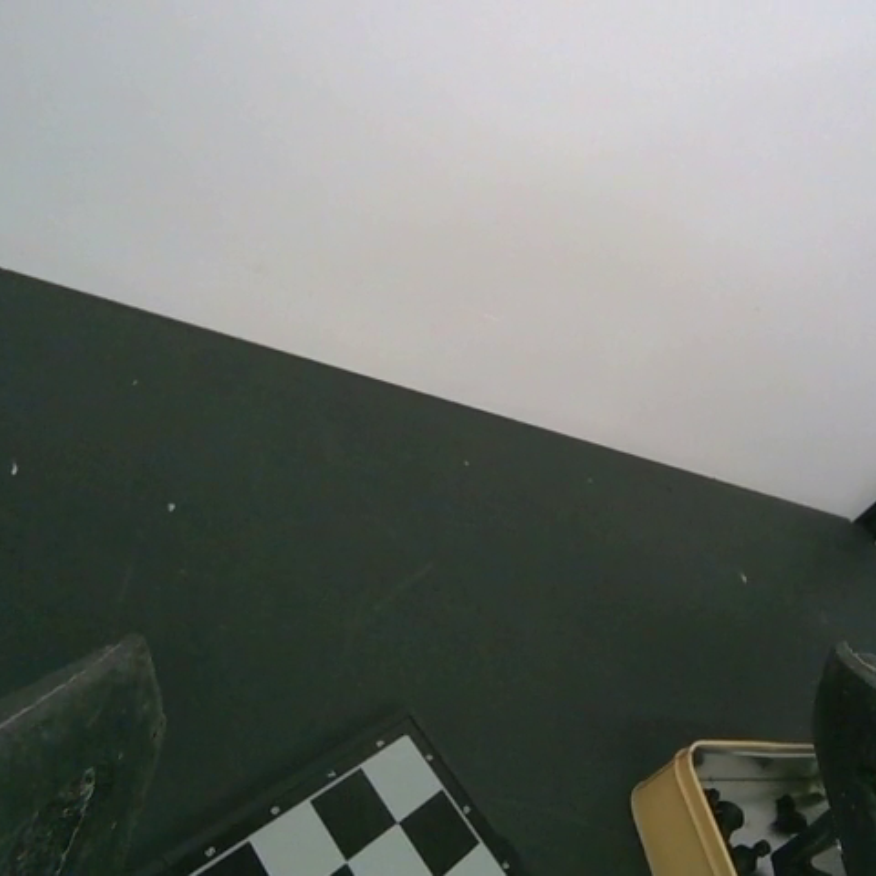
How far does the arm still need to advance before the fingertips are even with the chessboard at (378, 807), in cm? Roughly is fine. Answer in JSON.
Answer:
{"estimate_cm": 16}
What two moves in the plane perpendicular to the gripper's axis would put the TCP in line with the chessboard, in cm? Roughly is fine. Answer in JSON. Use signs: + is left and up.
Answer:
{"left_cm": 5, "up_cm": -23}
